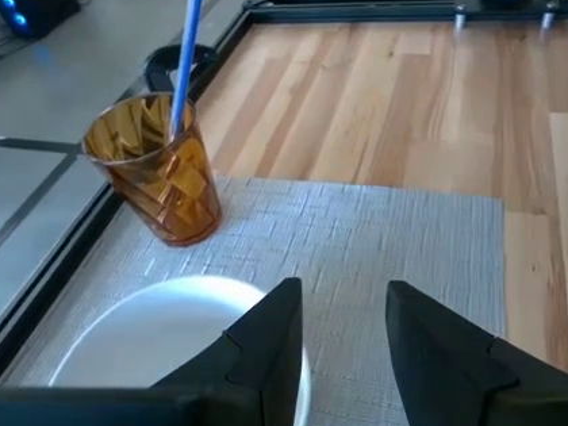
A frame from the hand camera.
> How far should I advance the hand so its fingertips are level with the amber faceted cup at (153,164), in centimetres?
22.3 centimetres
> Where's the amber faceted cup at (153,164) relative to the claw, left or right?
left
